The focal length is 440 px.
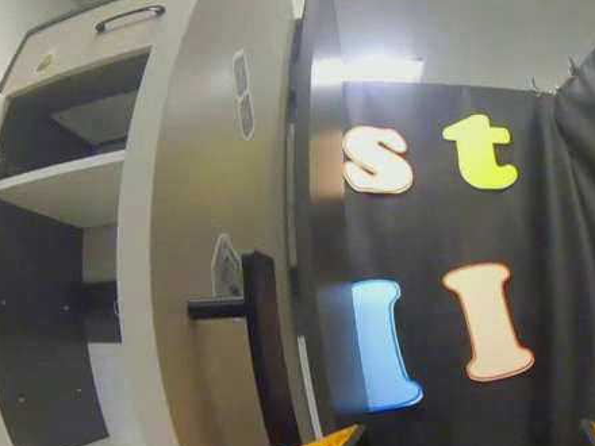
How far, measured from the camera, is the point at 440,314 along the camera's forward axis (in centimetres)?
89.6

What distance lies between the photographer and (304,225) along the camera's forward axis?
1.265 ft

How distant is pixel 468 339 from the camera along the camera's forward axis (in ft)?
2.843

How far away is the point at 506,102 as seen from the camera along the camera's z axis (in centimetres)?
114.7

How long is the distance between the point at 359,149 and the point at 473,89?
449 mm

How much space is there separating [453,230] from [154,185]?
92.1 centimetres

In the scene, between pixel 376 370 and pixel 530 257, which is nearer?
pixel 376 370

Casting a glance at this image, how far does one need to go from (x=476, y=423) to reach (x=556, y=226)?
58.4cm

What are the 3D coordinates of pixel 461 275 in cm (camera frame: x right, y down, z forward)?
(36.9, 13.5, 92.4)

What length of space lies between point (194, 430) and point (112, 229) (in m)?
0.718

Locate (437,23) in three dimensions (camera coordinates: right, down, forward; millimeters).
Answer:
(520, -995, 1639)

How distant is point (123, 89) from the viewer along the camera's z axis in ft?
2.056

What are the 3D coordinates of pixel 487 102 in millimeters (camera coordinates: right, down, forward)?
(533, -419, 1150)

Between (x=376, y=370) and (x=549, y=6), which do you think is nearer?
(x=376, y=370)

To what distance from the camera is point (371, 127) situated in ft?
3.638

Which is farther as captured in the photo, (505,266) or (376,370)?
(505,266)

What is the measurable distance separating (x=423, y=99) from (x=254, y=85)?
3.210 ft

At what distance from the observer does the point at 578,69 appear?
37.88 inches

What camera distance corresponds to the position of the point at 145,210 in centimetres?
15.1

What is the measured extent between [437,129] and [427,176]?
17.8 cm

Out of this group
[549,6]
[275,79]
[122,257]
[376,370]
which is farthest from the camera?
[549,6]

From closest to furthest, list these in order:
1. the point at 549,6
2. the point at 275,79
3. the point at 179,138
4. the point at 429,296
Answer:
the point at 179,138
the point at 275,79
the point at 429,296
the point at 549,6

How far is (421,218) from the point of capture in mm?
992
